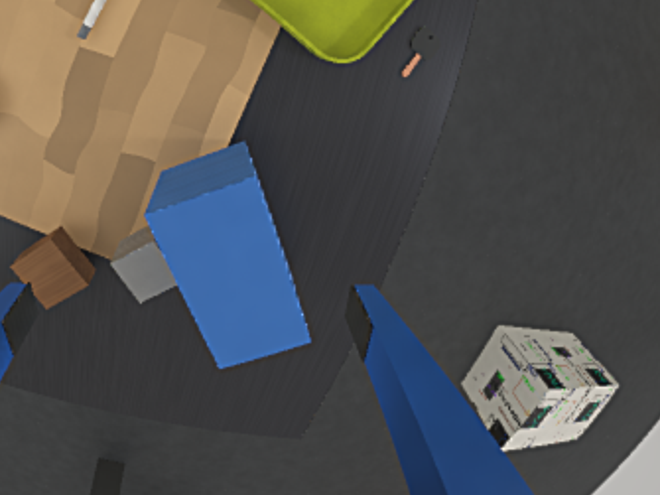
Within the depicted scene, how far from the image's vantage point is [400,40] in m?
0.34

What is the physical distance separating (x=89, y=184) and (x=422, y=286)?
1.22m

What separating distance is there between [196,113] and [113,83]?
7.4 centimetres

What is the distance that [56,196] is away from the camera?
321mm

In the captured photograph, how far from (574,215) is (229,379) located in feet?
4.88

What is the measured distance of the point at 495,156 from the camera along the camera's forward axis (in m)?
1.26

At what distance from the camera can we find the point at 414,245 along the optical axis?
4.346 feet

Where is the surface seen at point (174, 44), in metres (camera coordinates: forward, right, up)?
(0.293, -0.117, 0.162)

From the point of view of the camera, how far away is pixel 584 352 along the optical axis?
5.431ft

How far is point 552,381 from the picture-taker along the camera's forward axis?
1.34 metres

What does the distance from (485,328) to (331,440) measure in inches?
30.49

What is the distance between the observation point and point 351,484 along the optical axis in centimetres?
193.1

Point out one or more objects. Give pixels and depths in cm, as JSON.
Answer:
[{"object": "block", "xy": [142, 265], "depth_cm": 32.5}, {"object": "key", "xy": [422, 48], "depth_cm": 34.6}, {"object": "box", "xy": [227, 255], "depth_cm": 28.1}]

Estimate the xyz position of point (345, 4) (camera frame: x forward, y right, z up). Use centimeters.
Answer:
(31.2, 2.3, 19.6)

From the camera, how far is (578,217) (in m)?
1.48
